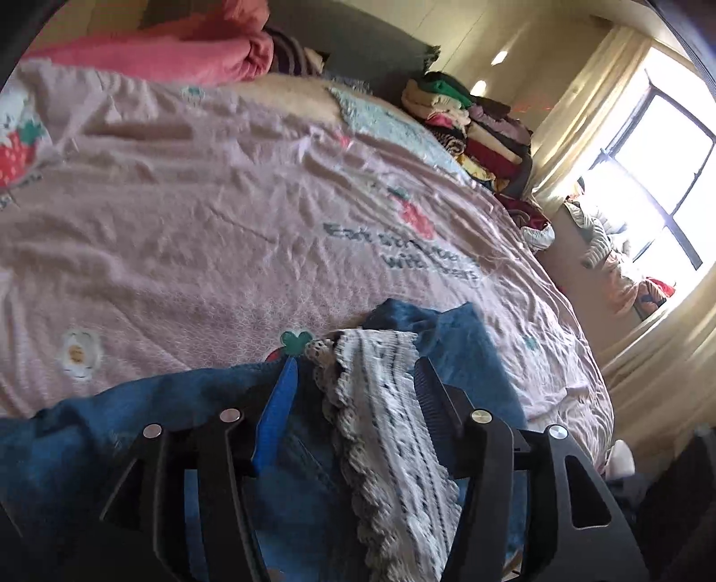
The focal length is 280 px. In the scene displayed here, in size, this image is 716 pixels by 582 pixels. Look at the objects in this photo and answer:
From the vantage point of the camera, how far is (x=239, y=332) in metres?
0.161

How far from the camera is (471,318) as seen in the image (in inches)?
9.07

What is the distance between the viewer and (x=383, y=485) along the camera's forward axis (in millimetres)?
117

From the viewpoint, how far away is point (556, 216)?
1.495 meters

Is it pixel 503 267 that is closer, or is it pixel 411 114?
pixel 503 267

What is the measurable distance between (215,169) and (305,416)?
245 mm

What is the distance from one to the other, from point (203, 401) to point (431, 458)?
130 mm

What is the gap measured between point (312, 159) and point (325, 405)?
32.1 cm

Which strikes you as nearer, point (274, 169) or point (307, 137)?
point (274, 169)

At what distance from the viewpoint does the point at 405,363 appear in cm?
16.6

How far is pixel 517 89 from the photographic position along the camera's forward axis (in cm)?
174.1

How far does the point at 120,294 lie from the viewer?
131 millimetres

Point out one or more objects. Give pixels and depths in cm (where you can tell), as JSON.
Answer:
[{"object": "pink strawberry bedcover", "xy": [201, 233], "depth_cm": 18.9}, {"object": "bright window", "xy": [648, 178]}, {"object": "pink blanket", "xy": [178, 53]}, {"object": "white lace strip", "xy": [384, 403]}]

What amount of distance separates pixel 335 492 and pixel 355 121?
0.839 meters

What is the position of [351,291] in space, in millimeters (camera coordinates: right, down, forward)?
(-3, -2, 228)

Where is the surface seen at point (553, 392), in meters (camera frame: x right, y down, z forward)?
(0.264, 0.131, 0.278)

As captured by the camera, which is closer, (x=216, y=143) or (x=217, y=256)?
(x=217, y=256)

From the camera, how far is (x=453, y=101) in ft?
4.461
